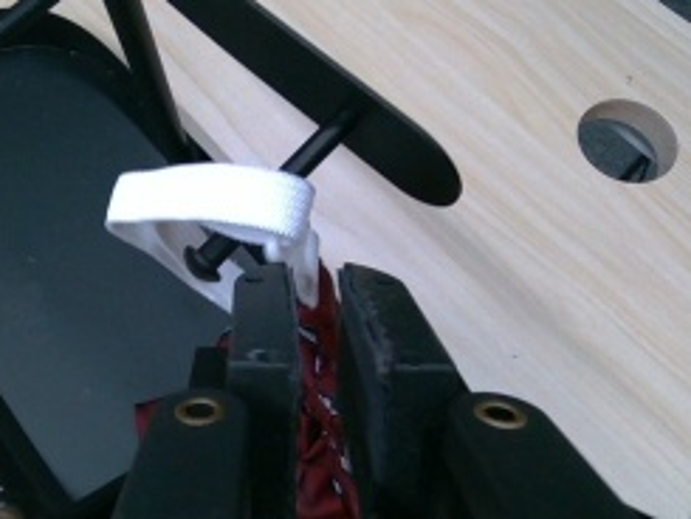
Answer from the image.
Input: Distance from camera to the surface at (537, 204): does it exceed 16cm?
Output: yes
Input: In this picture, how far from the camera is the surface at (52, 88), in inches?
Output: 12.5in
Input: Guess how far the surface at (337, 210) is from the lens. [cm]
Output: 31.1cm
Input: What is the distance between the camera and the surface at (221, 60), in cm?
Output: 33.7cm
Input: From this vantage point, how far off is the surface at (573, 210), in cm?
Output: 32.2cm
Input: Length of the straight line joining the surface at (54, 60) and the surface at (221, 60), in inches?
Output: 3.7in
